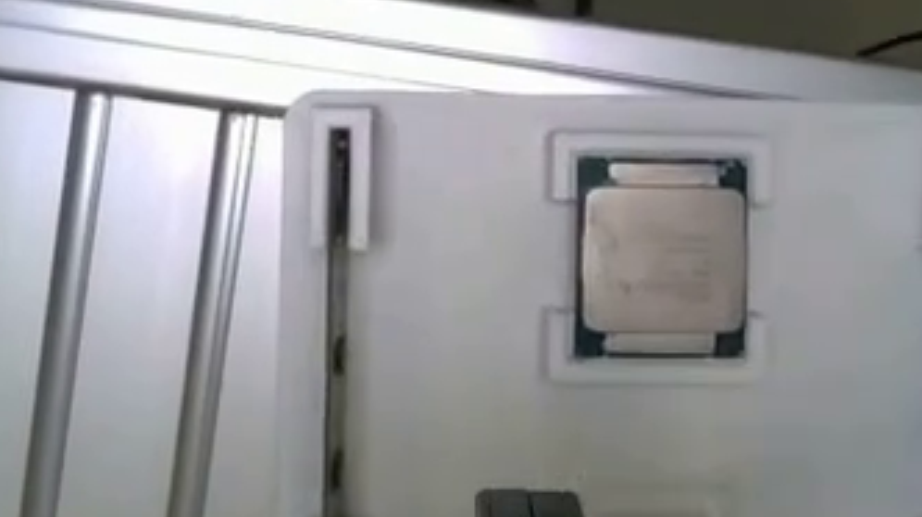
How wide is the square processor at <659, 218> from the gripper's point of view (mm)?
43 millimeters.
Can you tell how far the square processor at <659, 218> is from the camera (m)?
0.281 meters.
